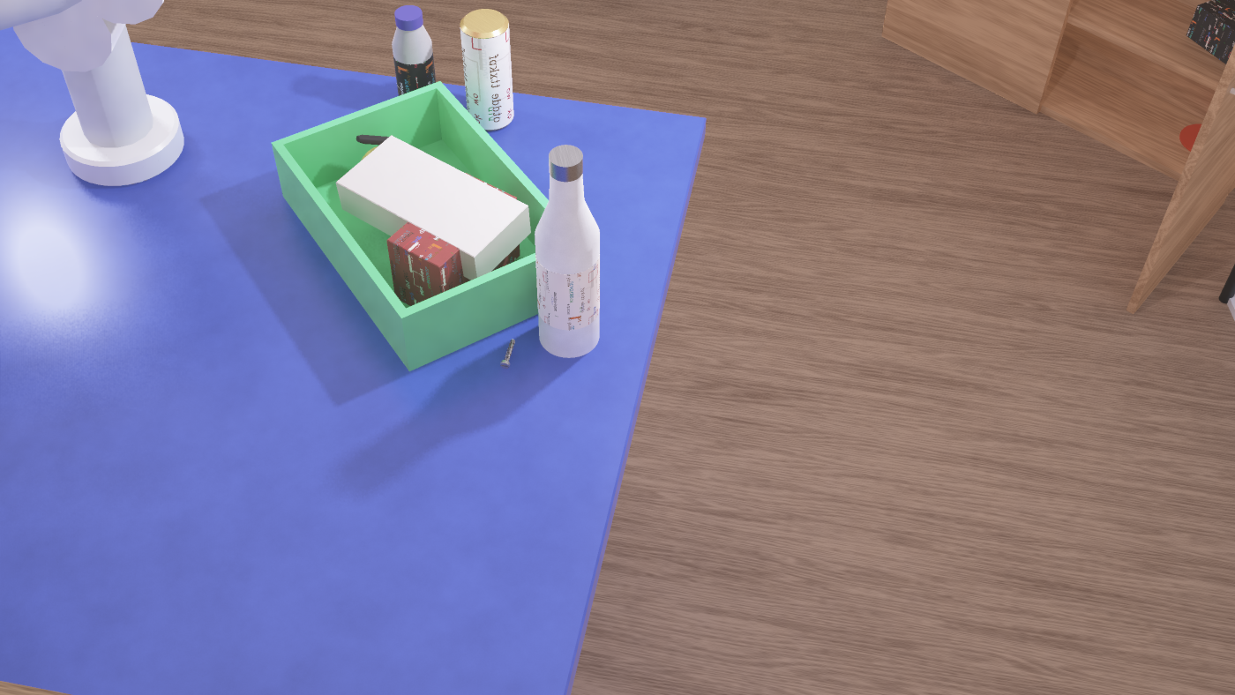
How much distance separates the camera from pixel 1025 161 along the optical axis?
2.589 meters

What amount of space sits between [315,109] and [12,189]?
0.340 meters

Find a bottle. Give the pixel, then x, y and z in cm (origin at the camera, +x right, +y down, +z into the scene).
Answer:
(567, 261), at (-4.5, -7.8, 126.9)

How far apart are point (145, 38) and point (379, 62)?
484 mm

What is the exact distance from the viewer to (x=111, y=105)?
147.9 centimetres

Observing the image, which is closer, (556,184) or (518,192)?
(556,184)

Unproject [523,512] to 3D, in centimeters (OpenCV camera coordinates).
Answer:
(-8.4, 14.7, 124.2)

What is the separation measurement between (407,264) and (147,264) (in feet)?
0.970

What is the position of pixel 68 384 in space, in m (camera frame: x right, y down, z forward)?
(-0.526, 0.035, 1.336)

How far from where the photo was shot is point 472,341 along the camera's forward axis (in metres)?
1.377

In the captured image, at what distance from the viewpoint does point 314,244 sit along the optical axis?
4.822 feet

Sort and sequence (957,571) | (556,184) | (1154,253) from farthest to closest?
(1154,253), (957,571), (556,184)

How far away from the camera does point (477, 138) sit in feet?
4.867

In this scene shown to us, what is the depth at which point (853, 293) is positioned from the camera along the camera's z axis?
2.354m

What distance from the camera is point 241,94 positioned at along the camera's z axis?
1639 mm

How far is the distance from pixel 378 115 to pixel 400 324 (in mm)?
311

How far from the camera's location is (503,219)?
4.492ft
